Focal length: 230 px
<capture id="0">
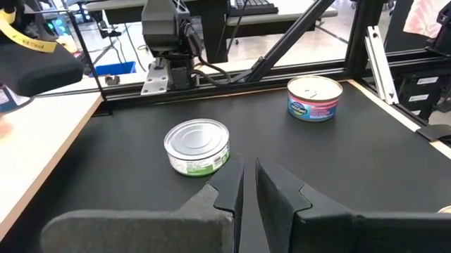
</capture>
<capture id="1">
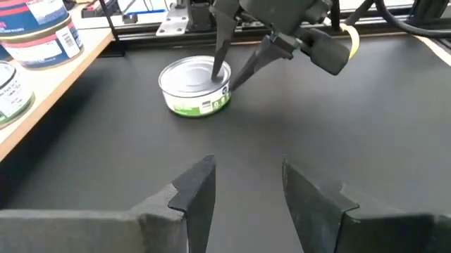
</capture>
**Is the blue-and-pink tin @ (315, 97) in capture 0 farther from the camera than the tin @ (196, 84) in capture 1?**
Yes.

